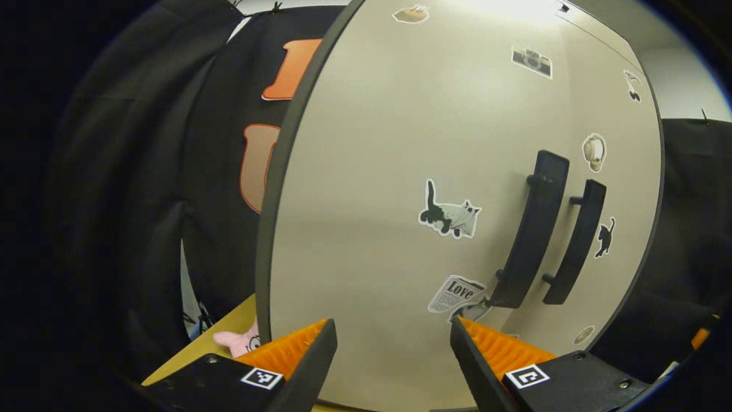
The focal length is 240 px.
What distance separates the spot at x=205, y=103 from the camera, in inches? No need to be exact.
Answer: The spot at x=205, y=103 lies at roughly 24 inches from the camera.
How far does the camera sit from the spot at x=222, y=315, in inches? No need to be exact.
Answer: The spot at x=222, y=315 is at a depth of 29 inches.
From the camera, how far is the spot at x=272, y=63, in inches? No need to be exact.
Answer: The z-distance from the camera to the spot at x=272, y=63 is 26 inches.
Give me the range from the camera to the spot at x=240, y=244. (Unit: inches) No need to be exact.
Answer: The spot at x=240, y=244 sits 29 inches from the camera.
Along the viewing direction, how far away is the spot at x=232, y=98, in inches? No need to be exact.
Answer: The spot at x=232, y=98 sits 26 inches from the camera.
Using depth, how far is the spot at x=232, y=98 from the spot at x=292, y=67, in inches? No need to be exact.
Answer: Straight-line distance, the spot at x=232, y=98 to the spot at x=292, y=67: 10 inches.
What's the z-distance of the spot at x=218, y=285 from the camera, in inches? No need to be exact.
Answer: The z-distance from the camera to the spot at x=218, y=285 is 29 inches.
